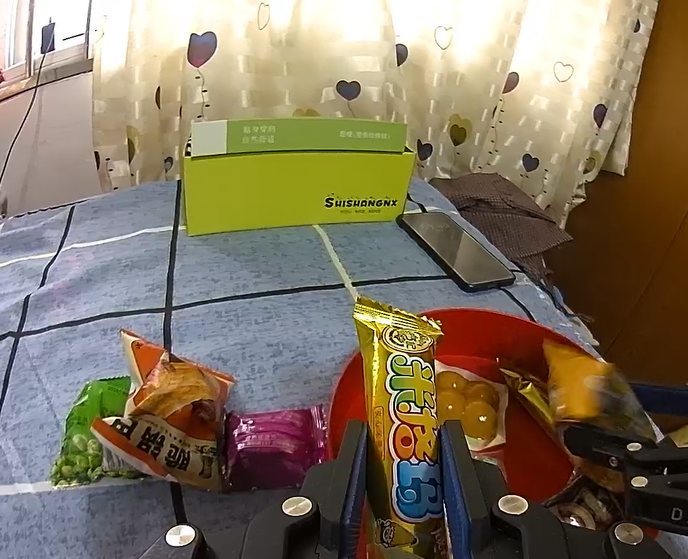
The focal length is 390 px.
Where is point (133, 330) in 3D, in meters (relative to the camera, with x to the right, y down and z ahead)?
(-0.179, 0.036, 0.288)

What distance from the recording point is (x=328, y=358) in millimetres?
287

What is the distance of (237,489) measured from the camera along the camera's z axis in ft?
0.615

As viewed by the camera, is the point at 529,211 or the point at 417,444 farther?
the point at 529,211

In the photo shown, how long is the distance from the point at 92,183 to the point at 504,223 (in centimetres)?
81.2

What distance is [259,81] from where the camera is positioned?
1.999 ft

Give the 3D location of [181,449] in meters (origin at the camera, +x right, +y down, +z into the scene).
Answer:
(-0.089, 0.085, 0.176)

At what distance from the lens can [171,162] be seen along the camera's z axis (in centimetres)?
67.4

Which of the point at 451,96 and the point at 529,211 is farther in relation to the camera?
the point at 451,96

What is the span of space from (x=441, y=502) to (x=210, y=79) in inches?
26.86

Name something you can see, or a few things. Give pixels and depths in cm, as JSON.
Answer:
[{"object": "gold snack bar", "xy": [407, 466], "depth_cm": 9.8}, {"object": "heart-print curtain", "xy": [402, 9], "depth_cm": 60.7}]

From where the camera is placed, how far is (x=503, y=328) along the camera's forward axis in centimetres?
27.2

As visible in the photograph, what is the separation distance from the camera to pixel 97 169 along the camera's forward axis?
62.6 cm

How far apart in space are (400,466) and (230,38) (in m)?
0.660

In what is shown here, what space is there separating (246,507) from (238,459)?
0.032 meters

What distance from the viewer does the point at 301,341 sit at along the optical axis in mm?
295

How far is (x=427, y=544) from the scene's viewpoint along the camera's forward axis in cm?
8.4

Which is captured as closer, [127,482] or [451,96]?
[127,482]
